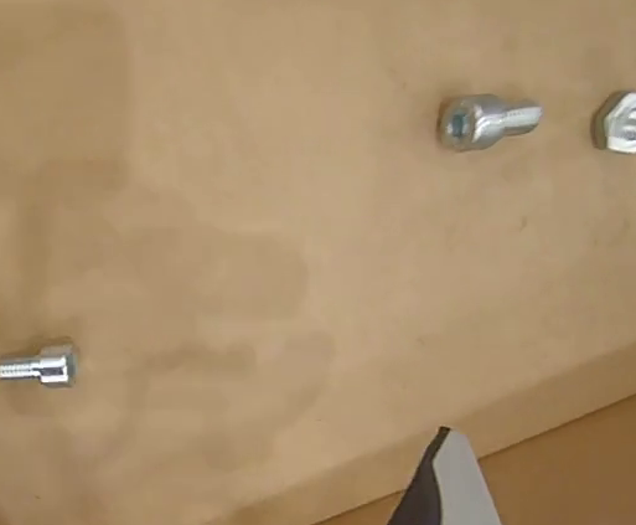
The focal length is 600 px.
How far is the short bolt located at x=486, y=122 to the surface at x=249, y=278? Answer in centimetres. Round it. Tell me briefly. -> Looks like 6 cm.
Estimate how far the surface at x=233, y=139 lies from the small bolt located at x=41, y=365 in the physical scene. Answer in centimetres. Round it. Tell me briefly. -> Best guess: 8 cm.
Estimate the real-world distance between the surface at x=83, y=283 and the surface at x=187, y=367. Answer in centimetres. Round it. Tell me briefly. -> Looks like 4 cm.
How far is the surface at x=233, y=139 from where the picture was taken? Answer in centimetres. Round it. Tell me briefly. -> Looks like 16 cm.
